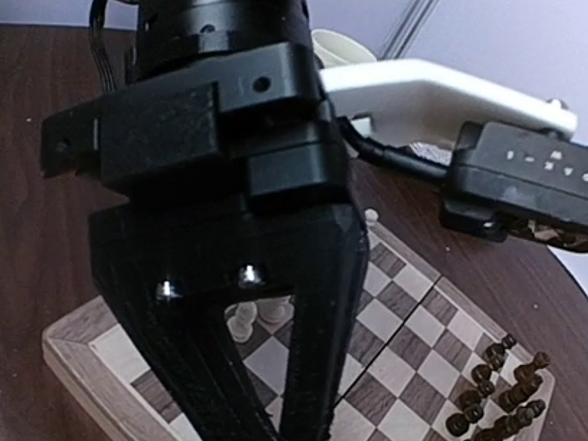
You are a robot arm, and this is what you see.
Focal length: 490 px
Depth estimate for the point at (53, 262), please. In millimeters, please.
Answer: I'd estimate 303 millimeters.
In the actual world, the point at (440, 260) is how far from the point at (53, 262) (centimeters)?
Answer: Looks like 35 centimeters.
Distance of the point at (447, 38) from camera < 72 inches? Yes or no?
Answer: yes
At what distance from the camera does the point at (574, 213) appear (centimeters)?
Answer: I'd say 11 centimeters.
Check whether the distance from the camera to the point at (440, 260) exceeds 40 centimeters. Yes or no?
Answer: yes
